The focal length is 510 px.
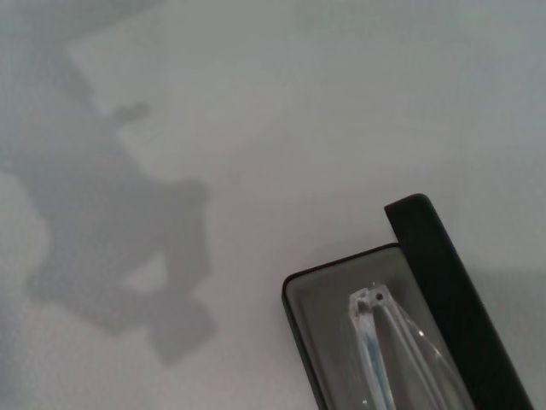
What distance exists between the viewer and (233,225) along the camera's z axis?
267mm

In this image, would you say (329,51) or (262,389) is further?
(329,51)

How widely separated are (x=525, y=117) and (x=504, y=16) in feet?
0.267

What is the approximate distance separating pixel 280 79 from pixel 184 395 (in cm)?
18.4

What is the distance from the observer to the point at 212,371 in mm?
236

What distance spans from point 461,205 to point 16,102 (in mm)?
253

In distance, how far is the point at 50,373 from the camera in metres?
0.231

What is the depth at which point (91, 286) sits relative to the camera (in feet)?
0.817

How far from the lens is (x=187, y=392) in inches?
9.10

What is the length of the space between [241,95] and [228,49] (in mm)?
36

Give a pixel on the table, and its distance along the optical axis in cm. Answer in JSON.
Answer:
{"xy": [257, 102], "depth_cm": 30.2}

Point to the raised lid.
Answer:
(452, 291)

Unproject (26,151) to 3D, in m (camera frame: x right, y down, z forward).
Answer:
(-0.135, -0.029, 0.278)

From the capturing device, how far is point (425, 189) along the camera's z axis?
0.931 ft

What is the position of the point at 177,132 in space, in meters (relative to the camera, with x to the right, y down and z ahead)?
(-0.057, -0.041, 0.289)

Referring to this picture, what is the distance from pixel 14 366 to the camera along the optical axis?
9.12 inches

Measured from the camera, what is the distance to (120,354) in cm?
23.6
